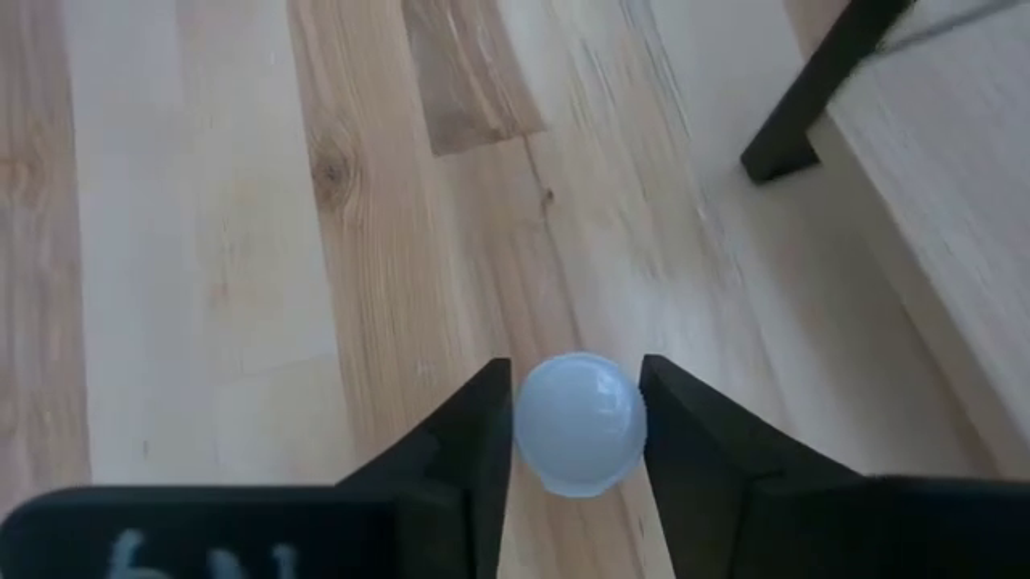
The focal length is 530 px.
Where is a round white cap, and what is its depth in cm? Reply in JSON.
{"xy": [580, 422], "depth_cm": 9.9}
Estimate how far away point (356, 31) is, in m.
0.195
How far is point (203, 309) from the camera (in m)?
0.177
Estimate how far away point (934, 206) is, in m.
0.119
